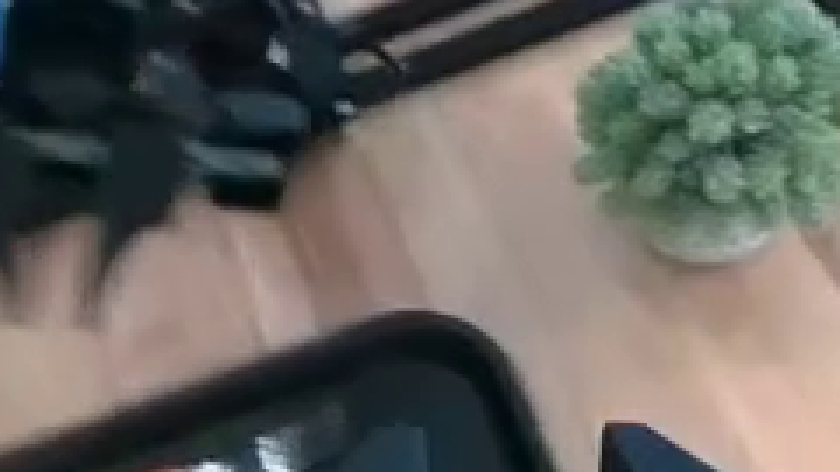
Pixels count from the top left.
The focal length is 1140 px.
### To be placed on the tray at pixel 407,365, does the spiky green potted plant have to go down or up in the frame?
Down

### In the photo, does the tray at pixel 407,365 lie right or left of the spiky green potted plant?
Left

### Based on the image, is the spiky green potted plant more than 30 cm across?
No

